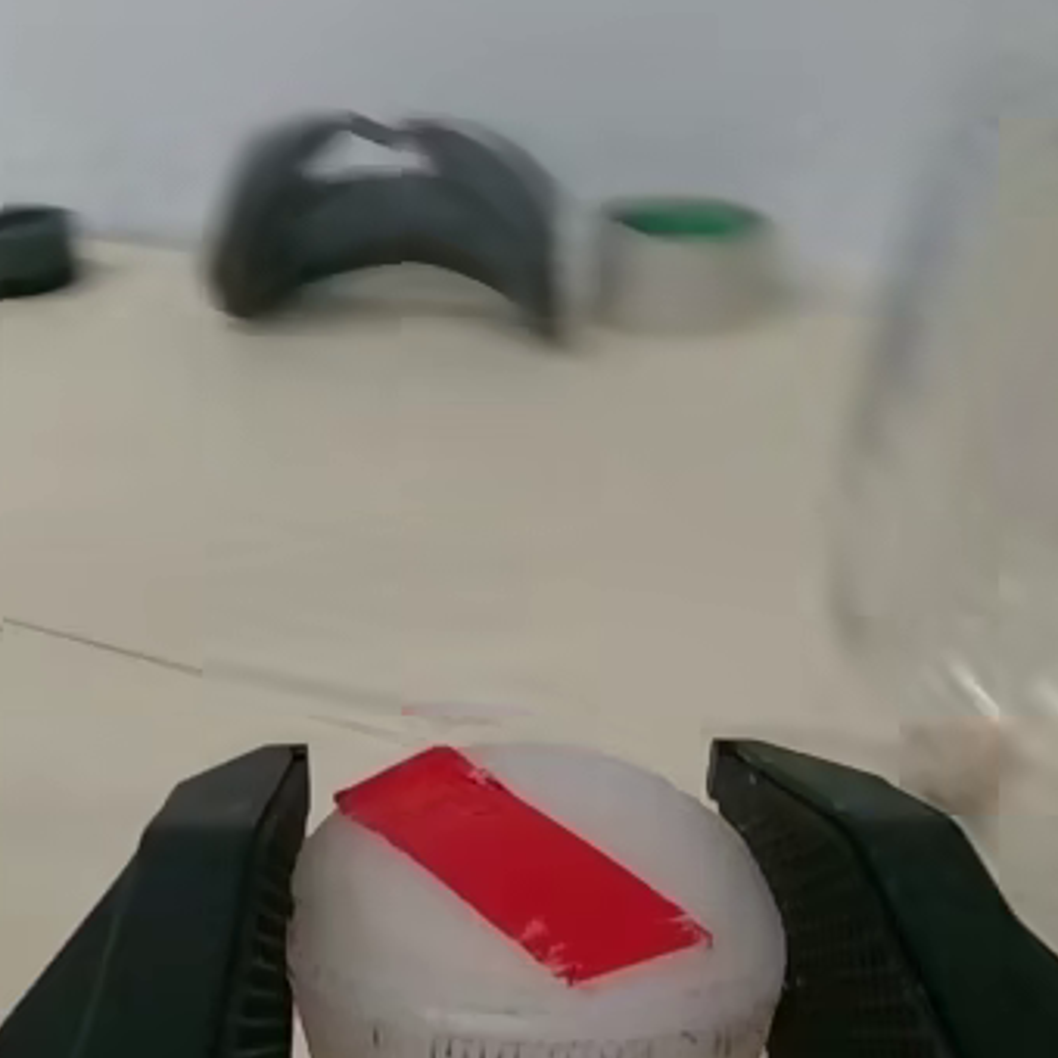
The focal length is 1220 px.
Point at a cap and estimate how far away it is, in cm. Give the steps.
Pixel: (530, 972)
Edges: (297, 983), (779, 983)
Apparent size = 779 - 297 = 482 px
Real size: about 3.1 cm
Depth = focal length * real size / apparent size = 1220 * 3.1 / 482 = 7.8 cm
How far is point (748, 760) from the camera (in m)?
0.094
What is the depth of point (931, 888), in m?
0.071
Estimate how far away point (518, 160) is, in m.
0.602
